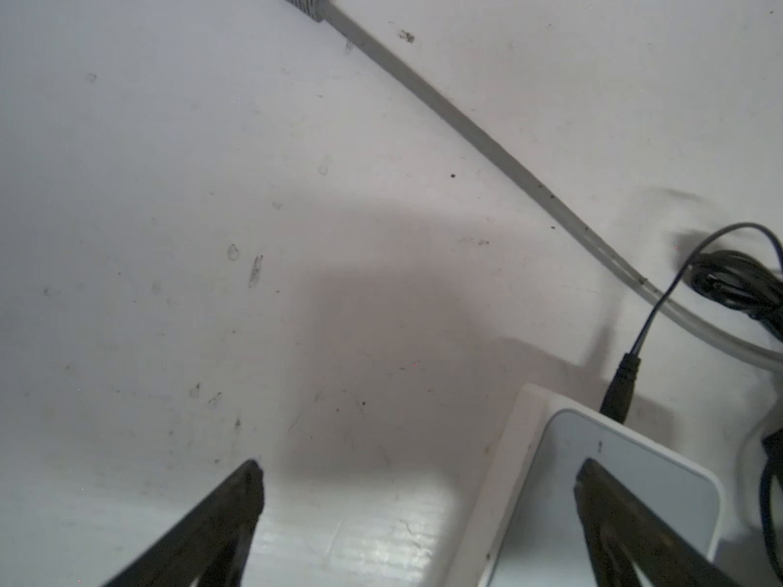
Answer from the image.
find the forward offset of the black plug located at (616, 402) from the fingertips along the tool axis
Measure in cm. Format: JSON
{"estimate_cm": 3.4}
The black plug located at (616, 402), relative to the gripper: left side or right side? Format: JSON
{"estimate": "right"}
